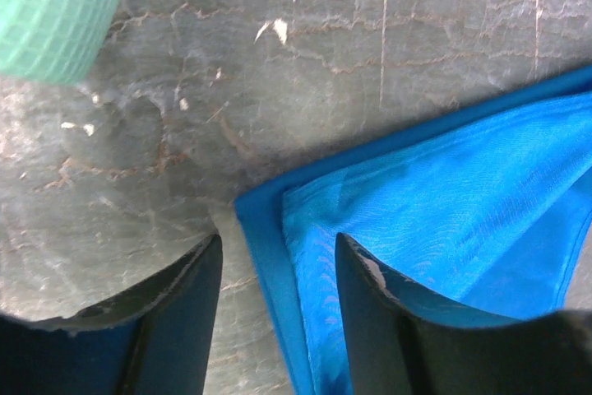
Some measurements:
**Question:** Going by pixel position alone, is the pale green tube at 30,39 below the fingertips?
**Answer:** No.

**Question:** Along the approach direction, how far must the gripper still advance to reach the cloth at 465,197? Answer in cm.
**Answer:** Something like 3.5 cm.

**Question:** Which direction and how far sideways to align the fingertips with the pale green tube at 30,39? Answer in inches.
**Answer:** It comes to 1.8 in left.

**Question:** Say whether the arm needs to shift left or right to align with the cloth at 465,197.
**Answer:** I'm going with right.

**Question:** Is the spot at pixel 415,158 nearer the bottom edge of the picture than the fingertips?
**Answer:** No.

